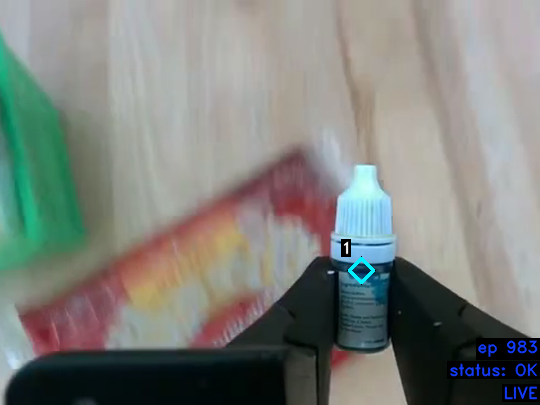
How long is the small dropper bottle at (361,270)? Around 4.9 cm
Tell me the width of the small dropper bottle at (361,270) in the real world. Around 1.6 cm
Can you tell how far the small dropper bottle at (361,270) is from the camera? Around 9.2 cm
